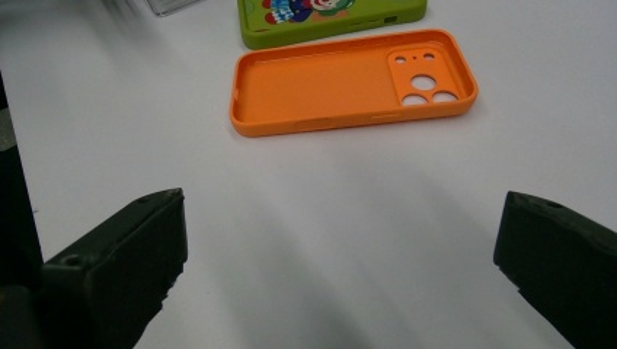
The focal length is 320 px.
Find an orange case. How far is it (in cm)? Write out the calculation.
Position in the image: (339, 83)
Endpoints: (233, 95), (468, 69)
Span in pixels = √((468 − 233)² + (95 − 69)²) = 236 px
True span ≈ 15.8 cm
Distance from the camera = focal length × true span / span in pixels = 320 × 15.8 / 236 = 21.4 cm
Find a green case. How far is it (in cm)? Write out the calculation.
Position in the image: (280, 22)
Endpoints: (240, 24), (395, 24)
Span in pixels = 395 − 240 = 155 px
True span ≈ 12.4 cm
Distance from the camera = focal length × true span / span in pixels = 320 × 12.4 / 155 = 25.6 cm
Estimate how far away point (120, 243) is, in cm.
6.2
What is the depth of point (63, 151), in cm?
21.1
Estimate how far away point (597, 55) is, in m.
0.215
